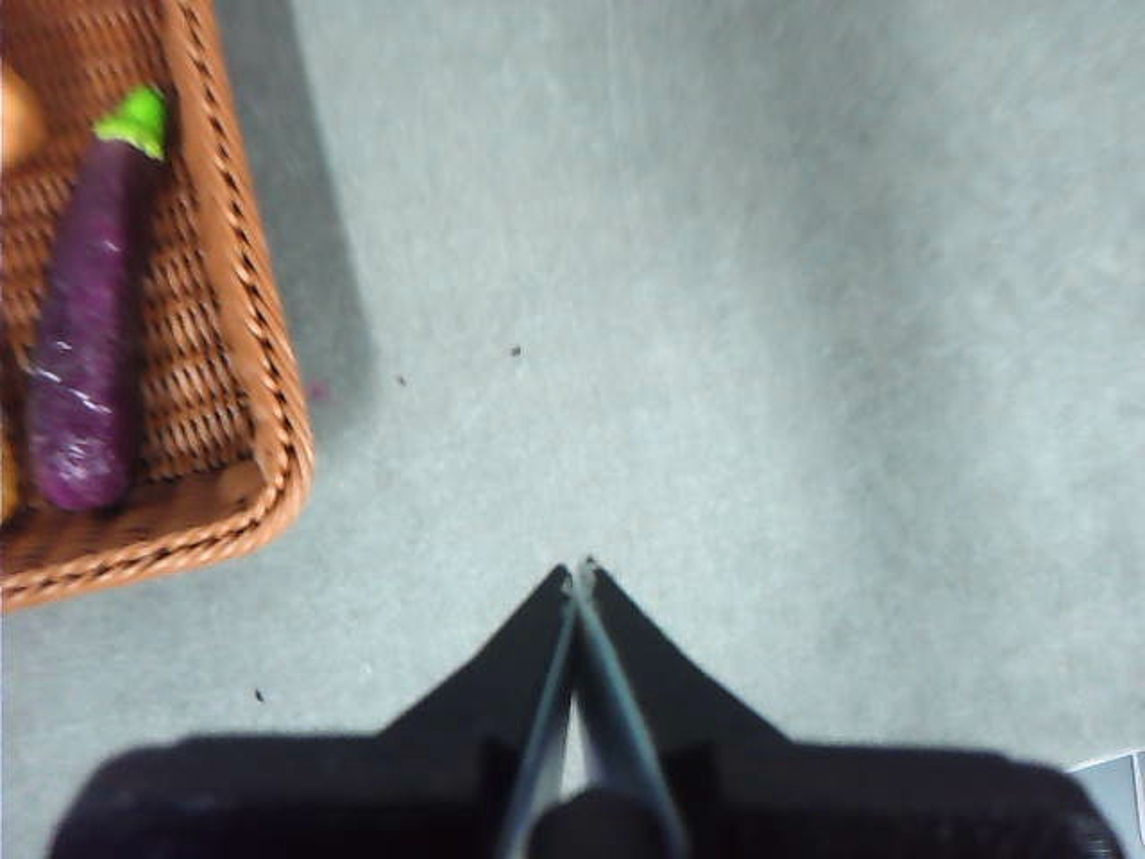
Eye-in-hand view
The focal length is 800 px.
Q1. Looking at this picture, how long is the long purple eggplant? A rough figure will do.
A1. 15 cm

